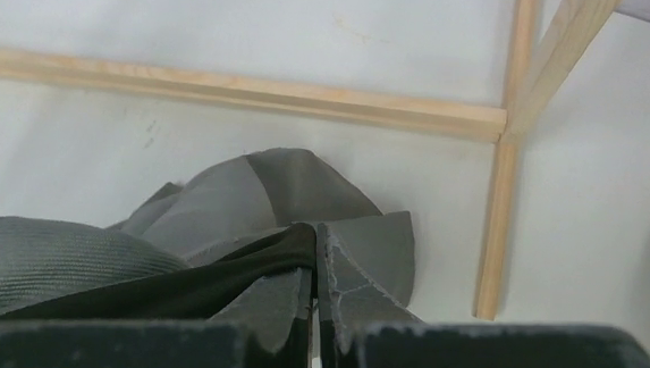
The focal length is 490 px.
[request] Find how much deeper the spot at (103, 48) is than the spot at (572, 169) in this image. Roughly is fine. Write numbers in words.
[reply] Four inches
[request] Can you tell how far the spot at (135, 57) is from the camera? Roughly is fine. Write numbers in words.
[reply] Eighteen inches
[request] Is the spot at (280, 31) nearer than 13 inches to the camera or not?
[reply] No
